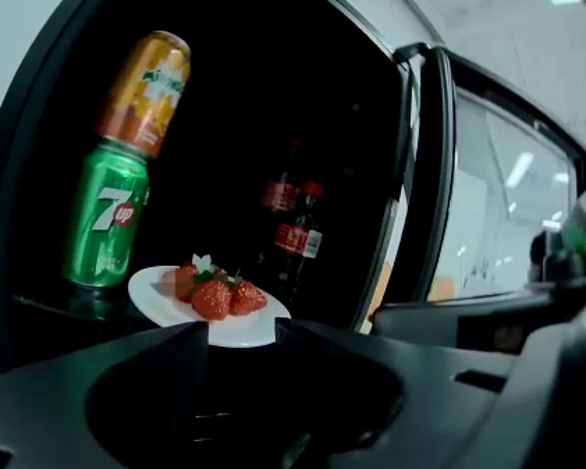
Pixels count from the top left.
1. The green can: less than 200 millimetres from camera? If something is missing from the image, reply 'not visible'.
yes
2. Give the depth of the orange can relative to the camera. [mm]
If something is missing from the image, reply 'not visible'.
95 millimetres
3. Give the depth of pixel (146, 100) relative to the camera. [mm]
98 millimetres
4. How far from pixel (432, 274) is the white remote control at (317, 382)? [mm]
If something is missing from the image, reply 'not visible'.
not visible
